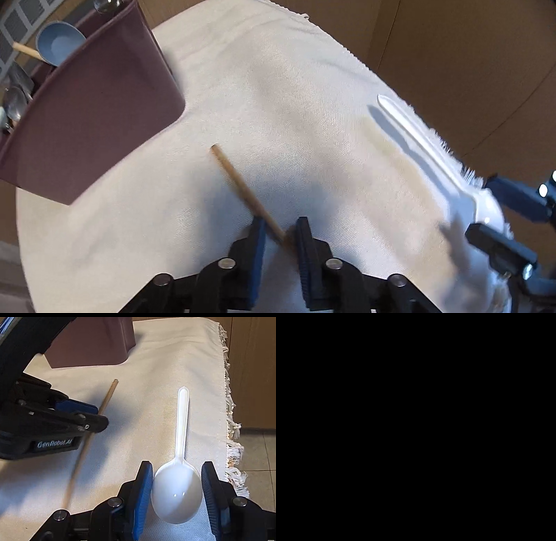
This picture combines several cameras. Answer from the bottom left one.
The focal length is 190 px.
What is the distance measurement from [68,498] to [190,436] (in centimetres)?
13.6

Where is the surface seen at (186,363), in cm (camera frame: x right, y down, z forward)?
(6.7, -9.3, 24.8)

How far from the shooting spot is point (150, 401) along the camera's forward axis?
0.220 meters

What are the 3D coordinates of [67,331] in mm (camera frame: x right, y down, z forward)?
(-124, -154, 263)

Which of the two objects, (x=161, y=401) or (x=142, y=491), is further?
(x=161, y=401)

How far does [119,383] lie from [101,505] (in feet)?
0.675

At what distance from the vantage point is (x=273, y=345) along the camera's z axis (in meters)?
0.363

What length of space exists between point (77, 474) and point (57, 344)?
0.237 m

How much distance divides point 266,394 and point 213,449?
49.5 cm

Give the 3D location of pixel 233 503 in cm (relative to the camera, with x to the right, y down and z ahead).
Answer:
(4.2, 3.5, 7.2)

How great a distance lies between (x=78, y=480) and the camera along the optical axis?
180mm

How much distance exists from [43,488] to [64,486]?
0.100ft

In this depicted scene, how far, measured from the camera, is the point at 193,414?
0.193m

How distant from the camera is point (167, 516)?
0.389ft

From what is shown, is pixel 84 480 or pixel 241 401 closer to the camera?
pixel 84 480

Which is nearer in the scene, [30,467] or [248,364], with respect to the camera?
[30,467]

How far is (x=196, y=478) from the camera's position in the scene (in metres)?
0.124

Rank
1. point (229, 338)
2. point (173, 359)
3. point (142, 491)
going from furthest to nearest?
point (229, 338) → point (173, 359) → point (142, 491)

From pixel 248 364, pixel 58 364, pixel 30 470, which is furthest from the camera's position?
pixel 248 364

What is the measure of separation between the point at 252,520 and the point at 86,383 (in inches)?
10.90

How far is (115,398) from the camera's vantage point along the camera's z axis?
24.2cm

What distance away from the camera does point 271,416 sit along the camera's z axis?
0.567 m

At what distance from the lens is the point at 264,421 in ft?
1.943
